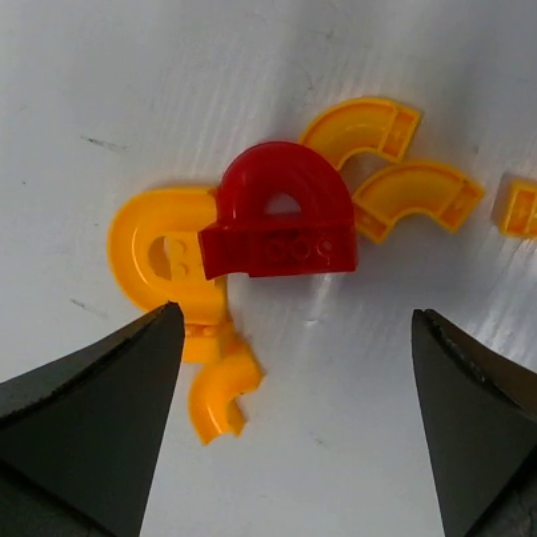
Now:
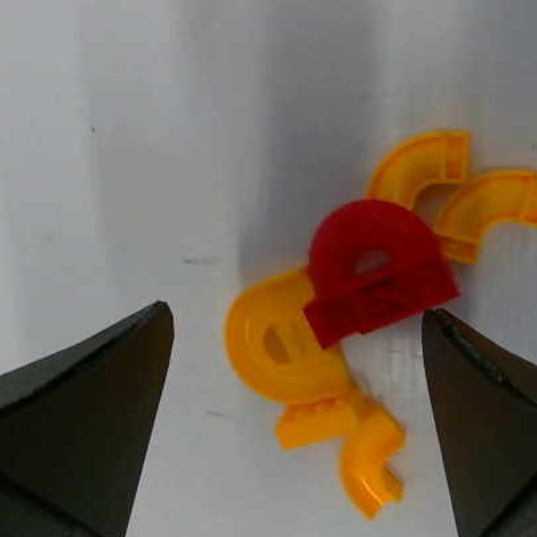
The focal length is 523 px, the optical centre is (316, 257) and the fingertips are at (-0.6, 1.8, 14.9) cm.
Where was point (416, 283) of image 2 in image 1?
[319, 244]
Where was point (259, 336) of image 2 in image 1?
[146, 242]
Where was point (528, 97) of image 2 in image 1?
[488, 101]
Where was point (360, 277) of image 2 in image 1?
[266, 220]
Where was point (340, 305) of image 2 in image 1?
[237, 241]
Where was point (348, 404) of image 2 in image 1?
[216, 336]
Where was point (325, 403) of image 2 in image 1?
[194, 328]
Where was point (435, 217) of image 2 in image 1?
[358, 186]
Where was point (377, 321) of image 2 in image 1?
[269, 269]
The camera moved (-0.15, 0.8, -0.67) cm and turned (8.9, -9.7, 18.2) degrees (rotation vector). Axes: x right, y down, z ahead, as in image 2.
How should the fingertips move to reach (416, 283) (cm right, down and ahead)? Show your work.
Same point in image 1: (319, 244)
Lens distortion: small
Without the rotation = (319, 244) rotated by (-8.9, 9.7, -18.2) degrees = (416, 310)
Shift in y = 310 − 283 = 27 px
Pixels from centre = 310 − 257 = 53 px
Depth = (focal length × move down − pixels from centre × move ahead) / shift = (523 × 0.8 − 53 × (-0.67)) / 27 = (418.4 − (-35.51)) / 27 = 453.91 / 27 = 16.8 cm
Right of the camera = (x − centre x) × depth / focal length = (416 − 316) × 16.8 / 523 = 3.2 cm
Down from the camera = (y − centre y) × depth / focal length = (283 − 257) × 16.8 / 523 = 0.8 cm
From the fingertips = (right, down, depth) − fingertips = (3.2, 0.8, 16.8) − (-0.6, 1.8, 14.9) = (3.8, -1.0, 1.9) cm
Would the fingertips close on that exact spot? no
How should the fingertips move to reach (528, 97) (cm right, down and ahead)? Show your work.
Same point in image 1: (488, 101)
Lens distortion: small
Without the rotation = (488, 101) rotated by (-8.9, 9.7, -18.2) degrees = (534, 118)
Shift in y = 118 − 97 = 21 px
Pixels from centre = 118 − 257 = -139 px
Depth = (focal length × move down − pixels from centre × move ahead) / shift = (523 × 0.8 − (-139) × (-0.67)) / 21 = (418.4 − 93.13) / 21 = 325.27 / 21 = 15.5 cm
Right of the camera = (x − centre x) × depth / focal length = (528 − 316) × 15.5 / 523 = 6.3 cm
Down from the camera = (y − centre y) × depth / focal length = (97 − 257) × 15.5 / 523 = -4.7 cm
From the fingertips = (right, down, depth) − fingertips = (6.3, -4.7, 15.5) − (-0.6, 1.8, 14.9) = (6.9, -6.5, 0.6) cm
Would the fingertips close on that exact spot? no
